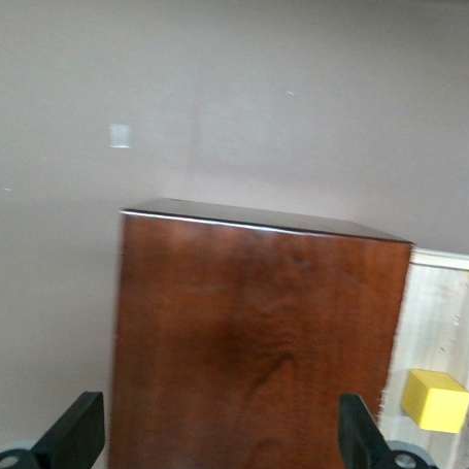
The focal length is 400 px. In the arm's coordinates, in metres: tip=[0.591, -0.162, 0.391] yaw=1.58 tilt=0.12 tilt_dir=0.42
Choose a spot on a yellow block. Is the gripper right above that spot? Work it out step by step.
Yellow block: pixel (435, 401)
Spot straight below the gripper: (225, 280)
Gap right in the image ≈ 0.222 m
Gap up in the image ≈ -0.155 m
Image right, in the arm's axes = (cos(yaw), sin(yaw)) = (cos(1.58), sin(1.58)) = (-0.009, 1.000)
Image up, in the arm's axes = (-sin(yaw), cos(yaw)) = (-1.000, -0.009)
Move = gap right × image right + gap up × image up = 0.222 × (-0.009, 1.000) + (-0.155) × (-1.000, -0.009) = (0.153, 0.223) m
Target = tip + move = (0.591, -0.162) + (0.153, 0.223) = (0.744, 0.061) m
Length of the move = √(0.153² + 0.223²) = 0.270 m
Lined up (within 0.02 m)? 0.270 ≥ 0.02, so no
